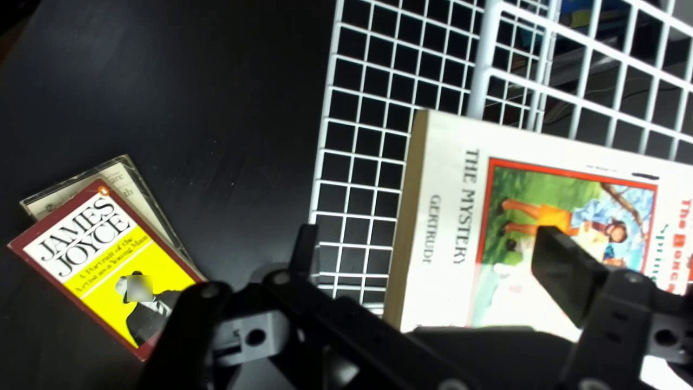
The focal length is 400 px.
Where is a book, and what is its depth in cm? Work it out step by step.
Pixel: (92, 247)
Opposite edges: (75, 303), (145, 222)
Size in the image = sqrt((145 - 75)**2 + (303 - 222)**2) = 107 px
Physical size ~ 10.8 cm
Distance from the camera = focal length * physical size / size in the image = 400 * 10.8 / 107 = 40.4 cm
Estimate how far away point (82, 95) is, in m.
0.426
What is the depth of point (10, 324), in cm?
41.7
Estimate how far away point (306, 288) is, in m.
0.109
